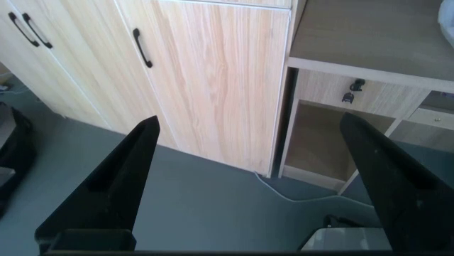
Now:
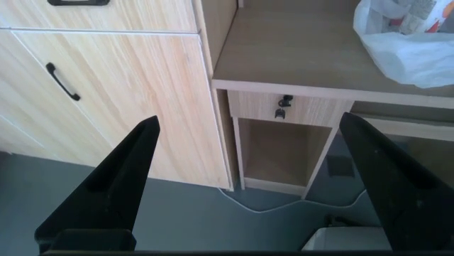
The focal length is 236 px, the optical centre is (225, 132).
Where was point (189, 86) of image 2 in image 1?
[263, 62]
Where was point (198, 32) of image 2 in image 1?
[290, 8]
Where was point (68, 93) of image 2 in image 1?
[144, 60]
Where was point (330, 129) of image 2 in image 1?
[393, 119]
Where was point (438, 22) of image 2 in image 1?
out of view
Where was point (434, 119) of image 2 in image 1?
out of view
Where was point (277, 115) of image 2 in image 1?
[344, 99]
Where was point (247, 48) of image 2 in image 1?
[322, 32]
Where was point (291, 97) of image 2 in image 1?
[364, 82]
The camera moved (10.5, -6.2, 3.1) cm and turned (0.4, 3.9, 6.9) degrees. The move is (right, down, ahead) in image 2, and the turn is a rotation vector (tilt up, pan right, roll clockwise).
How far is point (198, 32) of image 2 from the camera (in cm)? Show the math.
In image 1: (290, 8)
Lens distortion: small
With the camera's turn undone = (290, 8) rotated by (-0.4, -3.9, -6.9) degrees = (258, 6)
Parallax in x = 258 − 198 = 60 px
Pixels from centre = 258 − 225 = 33 px
Depth = (focal length × move right − pixels from centre × move ahead) ÷ parallax = (236 × 10.5 − 33 × 3.1) ÷ 60 = (2478 − 102.3) ÷ 60 = 2375.7 ÷ 60 = 39.6 cm
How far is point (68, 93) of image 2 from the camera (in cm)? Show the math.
In image 1: (144, 60)
Lens distortion: small
With the camera's turn undone = (144, 60) rotated by (-0.4, -3.9, -6.9) degrees = (118, 71)
Parallax in x = 118 − 68 = 50 px
Pixels from centre = 118 − 225 = -107 px
Depth = (focal length × move right − pixels from centre × move ahead) ÷ parallax = (236 × 10.5 − (-107) × 3.1) ÷ 50 = (2478 − (-331.7)) ÷ 50 = 2809.7 ÷ 50 = 56.2 cm
